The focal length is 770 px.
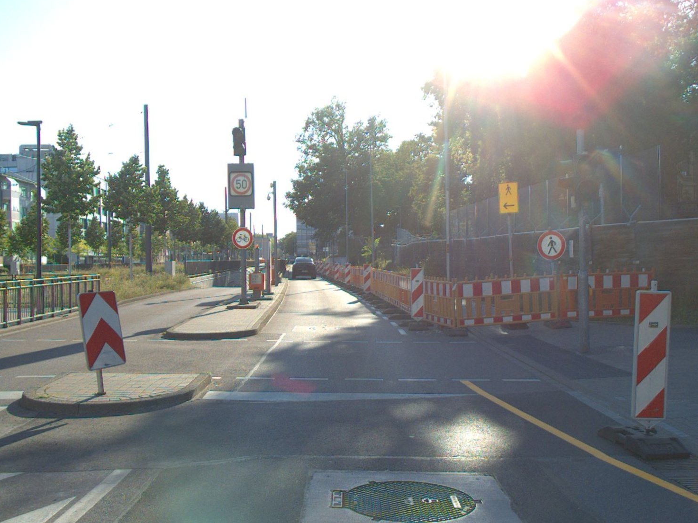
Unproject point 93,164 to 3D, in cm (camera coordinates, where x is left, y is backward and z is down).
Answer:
(888, -2665, -320)

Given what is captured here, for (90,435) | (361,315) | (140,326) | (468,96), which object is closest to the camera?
(90,435)

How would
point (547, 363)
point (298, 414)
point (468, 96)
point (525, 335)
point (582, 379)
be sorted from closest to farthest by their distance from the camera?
1. point (298, 414)
2. point (582, 379)
3. point (547, 363)
4. point (525, 335)
5. point (468, 96)

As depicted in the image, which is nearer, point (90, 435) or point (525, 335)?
point (90, 435)

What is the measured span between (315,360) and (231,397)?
331 centimetres

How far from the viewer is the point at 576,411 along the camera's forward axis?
797cm

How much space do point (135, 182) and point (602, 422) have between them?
32782mm

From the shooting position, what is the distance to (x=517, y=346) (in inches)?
532

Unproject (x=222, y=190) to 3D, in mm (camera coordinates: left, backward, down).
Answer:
(3584, -21765, -1935)

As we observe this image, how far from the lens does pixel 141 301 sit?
2787cm

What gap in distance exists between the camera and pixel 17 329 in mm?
16648

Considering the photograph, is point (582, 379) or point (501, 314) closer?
point (582, 379)

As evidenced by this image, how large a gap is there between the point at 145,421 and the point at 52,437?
964 mm

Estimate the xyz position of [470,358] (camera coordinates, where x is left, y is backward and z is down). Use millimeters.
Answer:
(-1926, -12151, 1465)

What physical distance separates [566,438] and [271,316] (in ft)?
44.2

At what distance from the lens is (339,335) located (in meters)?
15.6

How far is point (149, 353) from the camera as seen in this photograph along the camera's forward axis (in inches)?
484

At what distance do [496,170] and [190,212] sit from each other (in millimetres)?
24702

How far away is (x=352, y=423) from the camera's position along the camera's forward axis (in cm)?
726

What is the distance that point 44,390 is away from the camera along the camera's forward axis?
27.5 ft

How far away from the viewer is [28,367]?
10.9 meters

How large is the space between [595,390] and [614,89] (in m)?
27.3

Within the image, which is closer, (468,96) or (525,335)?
(525,335)
